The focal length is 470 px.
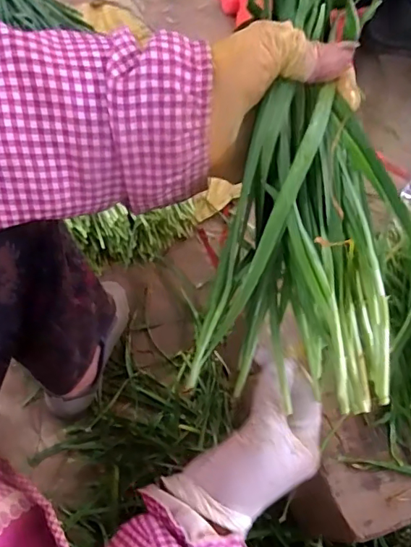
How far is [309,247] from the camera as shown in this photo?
27.7 centimetres

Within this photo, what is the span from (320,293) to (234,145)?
0.115 meters

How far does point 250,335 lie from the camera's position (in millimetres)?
306

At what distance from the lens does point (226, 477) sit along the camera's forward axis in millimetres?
266

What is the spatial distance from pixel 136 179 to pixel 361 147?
138mm

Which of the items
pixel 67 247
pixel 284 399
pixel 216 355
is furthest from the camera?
pixel 216 355

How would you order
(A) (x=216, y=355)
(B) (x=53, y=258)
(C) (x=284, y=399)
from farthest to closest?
(A) (x=216, y=355) > (B) (x=53, y=258) > (C) (x=284, y=399)

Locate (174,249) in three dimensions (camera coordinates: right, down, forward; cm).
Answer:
(-5.7, -2.2, 83.5)

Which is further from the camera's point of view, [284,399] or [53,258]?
[53,258]

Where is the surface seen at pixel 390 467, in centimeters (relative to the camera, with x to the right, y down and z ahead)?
(19.7, 21.4, 47.3)

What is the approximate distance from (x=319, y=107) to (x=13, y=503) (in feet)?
1.098

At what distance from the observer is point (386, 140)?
3.156 ft

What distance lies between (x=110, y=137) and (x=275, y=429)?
19.5 cm

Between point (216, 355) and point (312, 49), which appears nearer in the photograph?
point (312, 49)

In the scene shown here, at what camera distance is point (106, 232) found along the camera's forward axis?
0.725m

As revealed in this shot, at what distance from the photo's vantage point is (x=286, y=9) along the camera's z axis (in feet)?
1.055

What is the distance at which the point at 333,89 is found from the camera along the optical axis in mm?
324

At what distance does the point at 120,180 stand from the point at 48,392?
41.9cm

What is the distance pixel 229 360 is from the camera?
72.3 cm

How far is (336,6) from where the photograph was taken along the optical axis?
1.105ft

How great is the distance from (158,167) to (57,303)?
0.206 metres

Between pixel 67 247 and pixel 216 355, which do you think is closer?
pixel 67 247

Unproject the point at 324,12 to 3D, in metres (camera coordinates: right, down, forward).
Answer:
(0.070, -0.146, 0.336)
